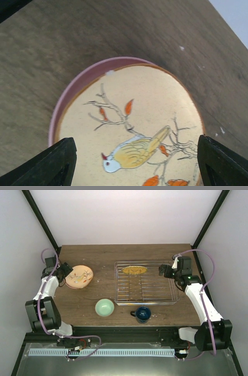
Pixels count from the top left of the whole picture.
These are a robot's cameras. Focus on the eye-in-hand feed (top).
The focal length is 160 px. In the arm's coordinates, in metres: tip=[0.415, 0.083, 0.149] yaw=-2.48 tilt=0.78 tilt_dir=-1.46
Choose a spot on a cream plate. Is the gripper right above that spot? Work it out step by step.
Cream plate: pixel (142, 103)
Going straight down, the gripper lands at: (95, 134)
Gap right in the image ≈ 0.059 m
Gap up in the image ≈ 0.039 m
Image right, in the arm's axes = (cos(yaw), sin(yaw)) = (cos(-2.48), sin(-2.48)) = (-0.789, -0.614)
Image up, in the arm's axes = (-sin(yaw), cos(yaw)) = (0.614, -0.789)
Move = gap right × image right + gap up × image up = 0.059 × (-0.789, -0.614) + 0.039 × (0.614, -0.789) = (-0.023, -0.067) m
Goal = tip + move = (0.415, 0.083) + (-0.023, -0.067) = (0.392, 0.016) m
Length of the move = √((-0.023)² + (-0.067)²) = 0.071 m
Lined up (within 0.02 m)? 0.071 ≥ 0.02, so no
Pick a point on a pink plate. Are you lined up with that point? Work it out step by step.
Pink plate: pixel (71, 90)
Going straight down, the gripper lands at: (95, 134)
Gap right in the image ≈ -0.029 m
Gap up in the image ≈ 0.049 m
Image right, in the arm's axes = (cos(yaw), sin(yaw)) = (cos(-2.48), sin(-2.48)) = (-0.789, -0.614)
Image up, in the arm's axes = (-sin(yaw), cos(yaw)) = (0.614, -0.789)
Move = gap right × image right + gap up × image up = -0.029 × (-0.789, -0.614) + 0.049 × (0.614, -0.789) = (0.053, -0.021) m
Goal = tip + move = (0.415, 0.083) + (0.053, -0.021) = (0.468, 0.062) m
Length of the move = √(0.053² + (-0.021)²) = 0.057 m
Lined up (within 0.02 m)? 0.057 ≥ 0.02, so no
